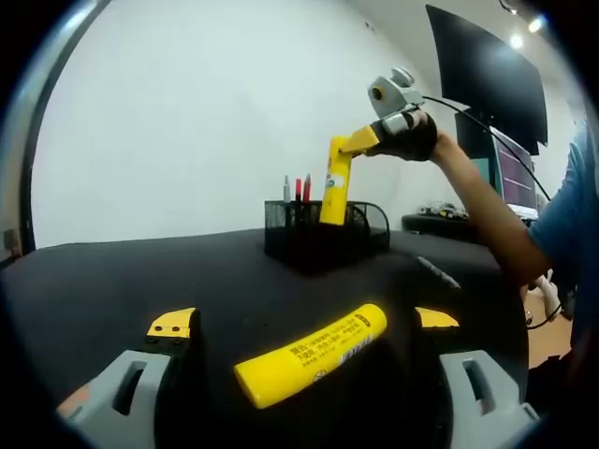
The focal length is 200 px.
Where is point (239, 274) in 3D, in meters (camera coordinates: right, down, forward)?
(-0.090, 0.069, 0.265)

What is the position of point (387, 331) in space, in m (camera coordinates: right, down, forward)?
(0.071, 0.088, 0.137)

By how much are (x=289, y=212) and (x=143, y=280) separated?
247 millimetres

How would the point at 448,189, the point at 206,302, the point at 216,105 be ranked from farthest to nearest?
the point at 448,189, the point at 216,105, the point at 206,302

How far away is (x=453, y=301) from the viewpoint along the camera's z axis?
162 millimetres

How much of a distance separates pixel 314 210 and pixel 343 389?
244 millimetres

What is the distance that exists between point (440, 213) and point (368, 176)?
0.713m

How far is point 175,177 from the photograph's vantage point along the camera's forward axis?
1.542 ft

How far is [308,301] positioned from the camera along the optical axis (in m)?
0.197

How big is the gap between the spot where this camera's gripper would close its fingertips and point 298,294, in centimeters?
9.4

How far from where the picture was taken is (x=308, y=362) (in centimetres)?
8.8

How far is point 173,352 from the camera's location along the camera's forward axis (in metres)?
0.062

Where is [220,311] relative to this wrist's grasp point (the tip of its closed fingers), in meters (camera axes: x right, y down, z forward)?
(-0.077, 0.032, 0.041)

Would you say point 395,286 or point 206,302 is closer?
point 206,302

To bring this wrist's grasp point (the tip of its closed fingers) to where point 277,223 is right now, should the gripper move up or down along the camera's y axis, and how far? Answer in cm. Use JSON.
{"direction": "up", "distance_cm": 5.5}

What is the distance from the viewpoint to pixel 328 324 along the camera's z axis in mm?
156

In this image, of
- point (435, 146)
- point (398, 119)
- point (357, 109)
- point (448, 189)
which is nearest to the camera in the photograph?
point (398, 119)

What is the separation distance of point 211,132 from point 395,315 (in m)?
0.629

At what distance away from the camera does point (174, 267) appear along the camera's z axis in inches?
10.40

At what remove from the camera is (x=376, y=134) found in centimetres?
20.9

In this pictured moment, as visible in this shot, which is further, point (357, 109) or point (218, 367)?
point (357, 109)

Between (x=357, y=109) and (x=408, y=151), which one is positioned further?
(x=357, y=109)

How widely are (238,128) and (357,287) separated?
58.2 centimetres

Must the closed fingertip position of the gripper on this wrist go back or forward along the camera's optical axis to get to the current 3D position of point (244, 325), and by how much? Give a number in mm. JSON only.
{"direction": "forward", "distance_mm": 24}

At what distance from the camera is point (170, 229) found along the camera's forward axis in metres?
0.483

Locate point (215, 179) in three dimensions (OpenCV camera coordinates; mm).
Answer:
(-264, -141, 547)

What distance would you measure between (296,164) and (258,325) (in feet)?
2.110
